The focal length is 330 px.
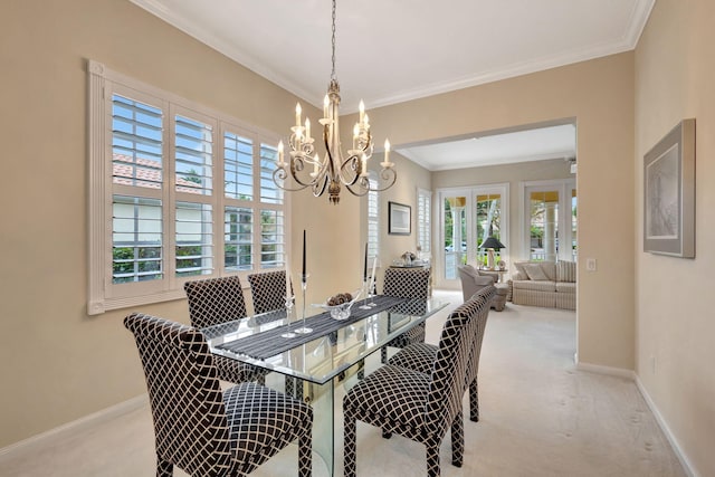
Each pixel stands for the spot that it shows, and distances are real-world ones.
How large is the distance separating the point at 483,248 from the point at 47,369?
644 centimetres

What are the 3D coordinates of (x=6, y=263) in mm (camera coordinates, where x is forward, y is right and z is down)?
(1872, -1974, 138)

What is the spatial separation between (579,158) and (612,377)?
2025mm

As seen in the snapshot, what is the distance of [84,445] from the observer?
201cm

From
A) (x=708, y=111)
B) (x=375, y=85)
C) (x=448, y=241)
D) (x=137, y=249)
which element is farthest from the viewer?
(x=448, y=241)

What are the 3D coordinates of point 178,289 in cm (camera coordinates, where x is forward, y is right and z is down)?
(269, -145, 41)

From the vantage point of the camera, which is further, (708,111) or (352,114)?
(352,114)

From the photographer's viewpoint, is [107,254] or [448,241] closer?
[107,254]

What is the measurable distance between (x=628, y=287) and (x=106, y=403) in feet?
14.0

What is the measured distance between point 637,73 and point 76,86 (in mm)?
4308

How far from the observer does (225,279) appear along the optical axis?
8.07ft

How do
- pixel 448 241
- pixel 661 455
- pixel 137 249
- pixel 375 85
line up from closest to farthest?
pixel 661 455 < pixel 137 249 < pixel 375 85 < pixel 448 241

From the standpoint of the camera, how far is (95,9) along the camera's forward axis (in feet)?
7.32

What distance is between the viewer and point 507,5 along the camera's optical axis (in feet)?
8.18

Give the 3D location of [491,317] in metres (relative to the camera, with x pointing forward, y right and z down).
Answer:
(5.22, 2.09, 1.24)

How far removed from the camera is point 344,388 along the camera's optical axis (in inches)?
104

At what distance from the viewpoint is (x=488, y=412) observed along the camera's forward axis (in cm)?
238

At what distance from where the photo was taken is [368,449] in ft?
6.48

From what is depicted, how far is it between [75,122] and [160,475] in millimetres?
2125

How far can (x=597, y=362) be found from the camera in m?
3.09

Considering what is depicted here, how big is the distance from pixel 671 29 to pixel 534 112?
51.1 inches

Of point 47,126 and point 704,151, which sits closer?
point 704,151

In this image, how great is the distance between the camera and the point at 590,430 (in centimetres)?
215
